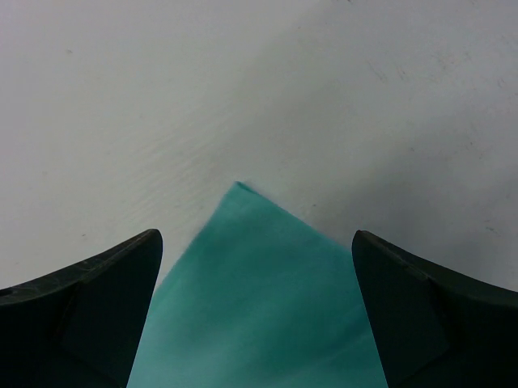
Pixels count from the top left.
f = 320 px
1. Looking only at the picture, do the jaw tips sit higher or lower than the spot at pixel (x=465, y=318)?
In the picture, the jaw tips appear higher than the spot at pixel (x=465, y=318).
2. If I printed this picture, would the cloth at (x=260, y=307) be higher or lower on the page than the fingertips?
The cloth at (x=260, y=307) is lower in the picture.
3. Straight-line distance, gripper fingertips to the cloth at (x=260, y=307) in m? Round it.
The distance separating the cloth at (x=260, y=307) from the fingertips is 0.05 m.
